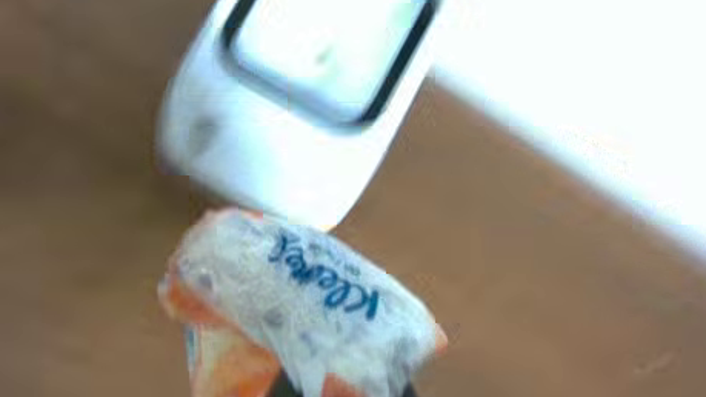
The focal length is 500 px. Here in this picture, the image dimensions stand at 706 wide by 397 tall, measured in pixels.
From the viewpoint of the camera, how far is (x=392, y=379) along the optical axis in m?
0.078

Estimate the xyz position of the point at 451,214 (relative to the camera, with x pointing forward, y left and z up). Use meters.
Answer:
(0.301, -0.059, -0.010)

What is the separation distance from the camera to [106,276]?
0.220 metres

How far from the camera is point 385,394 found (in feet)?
0.247

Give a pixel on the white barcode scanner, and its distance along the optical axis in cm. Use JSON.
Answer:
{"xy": [305, 54], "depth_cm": 21.1}

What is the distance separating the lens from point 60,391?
197 millimetres

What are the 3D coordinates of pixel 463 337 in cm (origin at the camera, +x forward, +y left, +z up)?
(27.4, -6.0, -7.6)

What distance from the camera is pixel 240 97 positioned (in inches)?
7.94

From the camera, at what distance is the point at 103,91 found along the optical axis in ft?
0.823

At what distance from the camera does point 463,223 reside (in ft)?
0.991

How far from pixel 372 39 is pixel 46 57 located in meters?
0.166

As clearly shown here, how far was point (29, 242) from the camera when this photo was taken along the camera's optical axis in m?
0.213

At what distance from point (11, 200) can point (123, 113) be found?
67 millimetres

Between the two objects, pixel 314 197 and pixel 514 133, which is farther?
pixel 514 133

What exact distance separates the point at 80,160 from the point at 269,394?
0.202 metres

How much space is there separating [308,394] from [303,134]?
0.143 m

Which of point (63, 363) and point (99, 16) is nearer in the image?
point (63, 363)

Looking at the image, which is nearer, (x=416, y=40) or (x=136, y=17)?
(x=416, y=40)
